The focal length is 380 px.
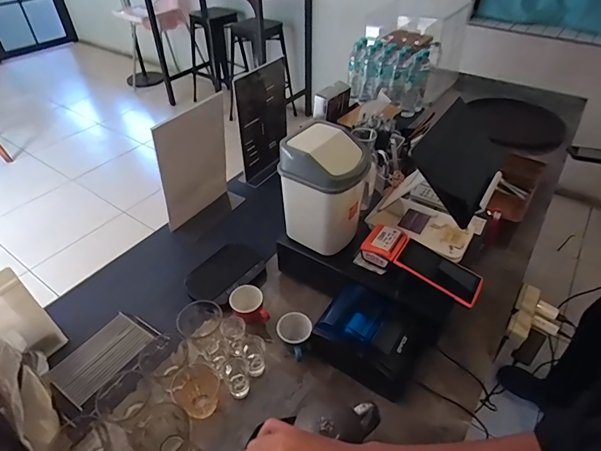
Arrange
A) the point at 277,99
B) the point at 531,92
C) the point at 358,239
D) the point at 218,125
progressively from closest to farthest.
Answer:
1. the point at 358,239
2. the point at 218,125
3. the point at 277,99
4. the point at 531,92

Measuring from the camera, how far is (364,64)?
4.501 feet

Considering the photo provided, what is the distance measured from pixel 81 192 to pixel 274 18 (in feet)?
5.70

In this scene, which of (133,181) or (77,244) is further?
(133,181)

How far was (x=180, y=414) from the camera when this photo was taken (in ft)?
1.92

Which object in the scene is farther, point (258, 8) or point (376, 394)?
point (258, 8)

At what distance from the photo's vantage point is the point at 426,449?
0.39 metres

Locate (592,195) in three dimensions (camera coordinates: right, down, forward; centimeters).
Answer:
(151.9, -15.7, 199.8)

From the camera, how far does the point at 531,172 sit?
1.07 m

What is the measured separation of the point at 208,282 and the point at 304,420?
38.6 cm

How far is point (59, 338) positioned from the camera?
73.2 cm

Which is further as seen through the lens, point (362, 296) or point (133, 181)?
point (133, 181)

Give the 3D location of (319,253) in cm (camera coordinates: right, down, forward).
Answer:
(3.7, 5.6, 76.0)

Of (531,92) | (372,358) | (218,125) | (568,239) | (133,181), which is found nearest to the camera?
(372,358)

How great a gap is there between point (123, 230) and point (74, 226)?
35.7cm

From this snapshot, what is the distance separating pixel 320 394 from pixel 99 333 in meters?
0.42

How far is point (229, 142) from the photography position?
983 mm

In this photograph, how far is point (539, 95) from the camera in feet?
4.57

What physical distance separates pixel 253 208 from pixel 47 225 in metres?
2.03

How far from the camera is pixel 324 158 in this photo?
75.4 centimetres

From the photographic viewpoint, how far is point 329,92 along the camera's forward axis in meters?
1.13

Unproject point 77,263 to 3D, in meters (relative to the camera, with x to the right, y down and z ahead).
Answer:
(-1.264, 0.216, 2.182)

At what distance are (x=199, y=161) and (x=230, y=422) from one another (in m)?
0.57
